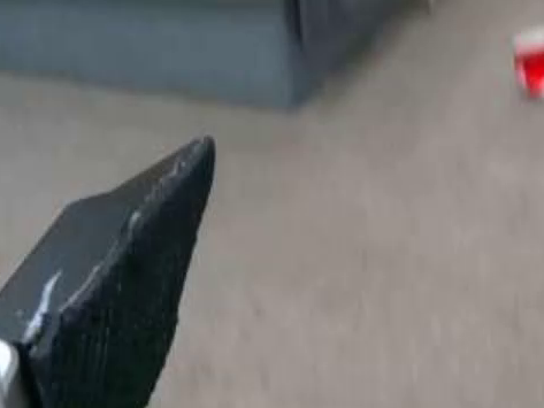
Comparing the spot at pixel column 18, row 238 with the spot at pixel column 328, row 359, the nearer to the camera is the spot at pixel column 328, row 359.
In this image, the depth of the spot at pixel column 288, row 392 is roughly 56.1 centimetres.
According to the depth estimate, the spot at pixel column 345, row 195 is 79.6 centimetres from the camera.
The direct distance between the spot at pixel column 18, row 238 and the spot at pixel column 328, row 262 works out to 46.3 centimetres.
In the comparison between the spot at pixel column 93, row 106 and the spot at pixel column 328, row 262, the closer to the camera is the spot at pixel column 328, row 262.
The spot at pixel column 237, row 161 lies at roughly 92.2 centimetres from the camera.
